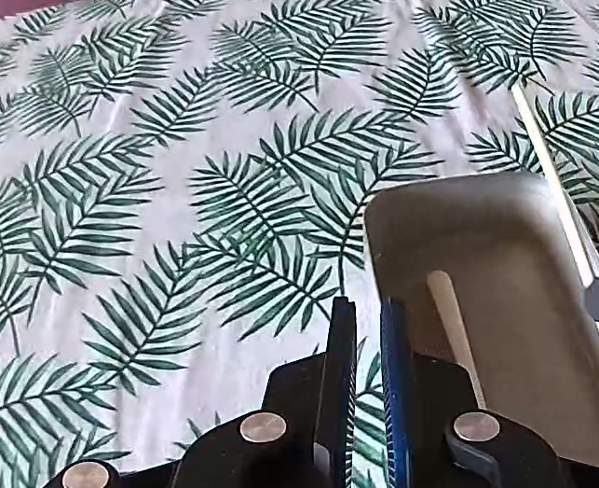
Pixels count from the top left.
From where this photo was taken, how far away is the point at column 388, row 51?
0.508 meters
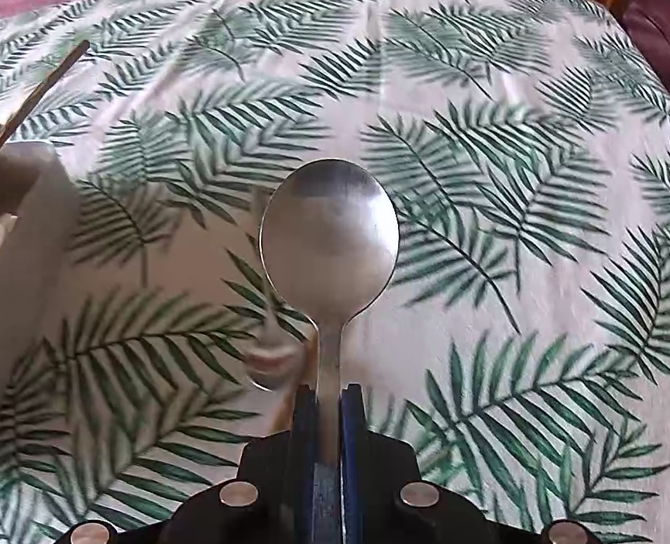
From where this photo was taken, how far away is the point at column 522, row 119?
0.340 meters
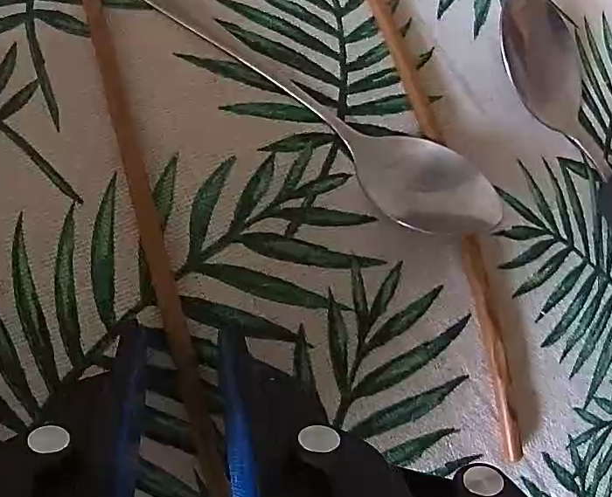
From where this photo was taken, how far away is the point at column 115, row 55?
0.143 meters
